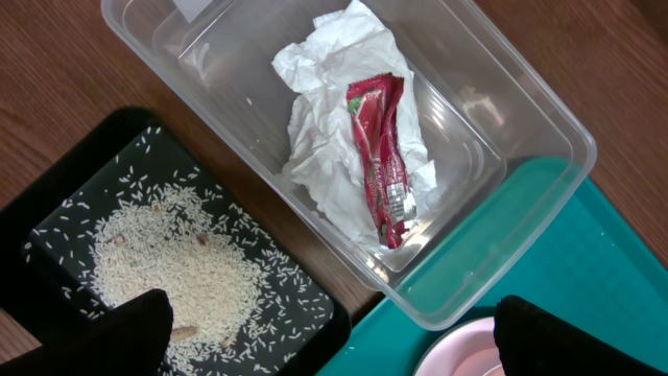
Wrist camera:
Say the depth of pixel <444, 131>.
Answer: 33.5 centimeters
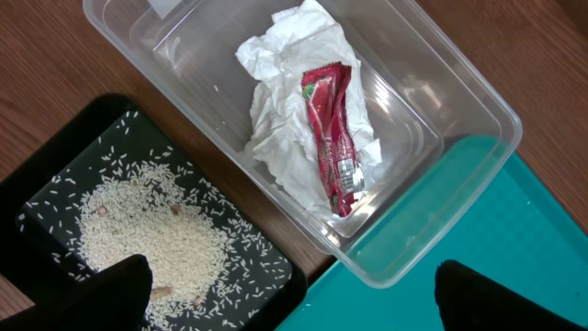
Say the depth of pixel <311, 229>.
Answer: 26.1 centimeters
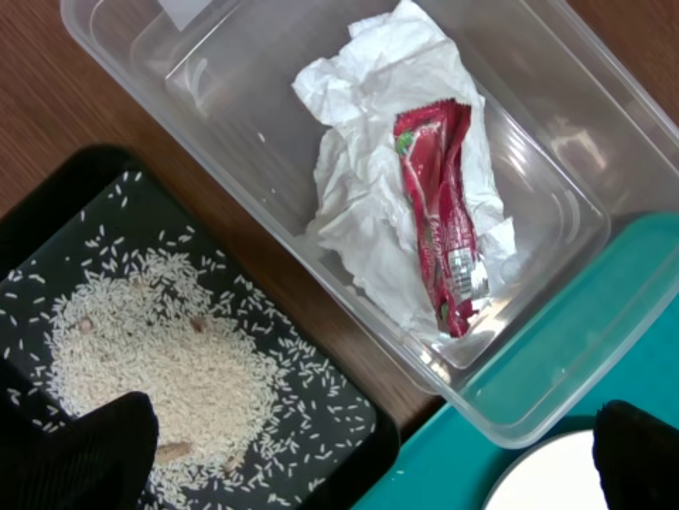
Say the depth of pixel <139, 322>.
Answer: 31.8 centimeters
